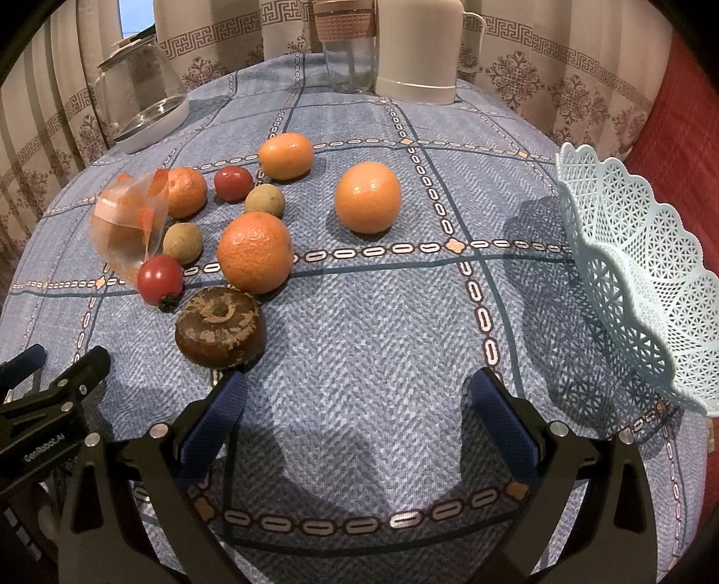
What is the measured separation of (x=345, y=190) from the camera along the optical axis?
0.451 ft

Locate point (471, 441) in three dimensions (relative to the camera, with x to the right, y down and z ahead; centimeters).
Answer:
(4.6, 5.8, 9.1)

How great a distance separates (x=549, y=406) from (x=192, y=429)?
14.1 centimetres

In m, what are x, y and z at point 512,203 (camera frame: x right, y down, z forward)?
(0.115, -0.067, 0.174)

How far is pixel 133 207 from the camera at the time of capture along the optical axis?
0.12 m

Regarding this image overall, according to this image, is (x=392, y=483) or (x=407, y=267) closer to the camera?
(x=392, y=483)

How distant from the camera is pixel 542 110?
0.47 meters

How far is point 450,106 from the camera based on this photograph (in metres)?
0.29

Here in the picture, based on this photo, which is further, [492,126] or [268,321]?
[492,126]

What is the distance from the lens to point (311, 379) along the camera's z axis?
4.32 inches

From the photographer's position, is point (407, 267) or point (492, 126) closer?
point (407, 267)

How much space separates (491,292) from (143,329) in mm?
192

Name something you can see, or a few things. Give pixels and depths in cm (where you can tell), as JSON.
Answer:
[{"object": "lattice basket", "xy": [638, 274]}, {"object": "blue tablecloth", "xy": [360, 315], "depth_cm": 12.6}, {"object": "bagged orange", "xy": [126, 225], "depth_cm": 12.3}, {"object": "tomato", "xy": [160, 280], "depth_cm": 11.8}, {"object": "dark brown fruit", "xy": [219, 331], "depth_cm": 9.8}]

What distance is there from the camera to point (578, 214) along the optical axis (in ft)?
0.29

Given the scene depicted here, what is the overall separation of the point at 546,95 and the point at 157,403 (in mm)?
877

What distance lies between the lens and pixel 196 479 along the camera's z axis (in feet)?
0.19

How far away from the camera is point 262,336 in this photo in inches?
4.26
